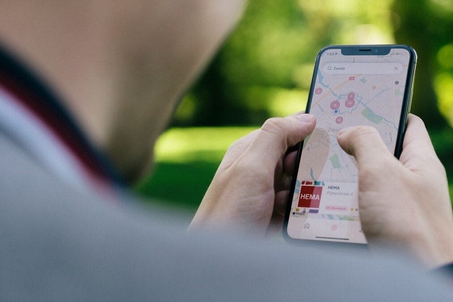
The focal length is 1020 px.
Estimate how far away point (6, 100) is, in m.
0.356
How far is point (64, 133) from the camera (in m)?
0.359
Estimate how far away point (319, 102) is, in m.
0.720
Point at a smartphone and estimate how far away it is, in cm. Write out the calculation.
Location: (335, 111)
Endpoints: (307, 243), (378, 46)
Size in pixels = √((378 − 307)² + (243 − 46)²) = 209 px
Real size ≈ 14.4 cm
Depth = focal length × real size ÷ size in pixels = 1020 × 14.4 ÷ 209 = 70.3 cm
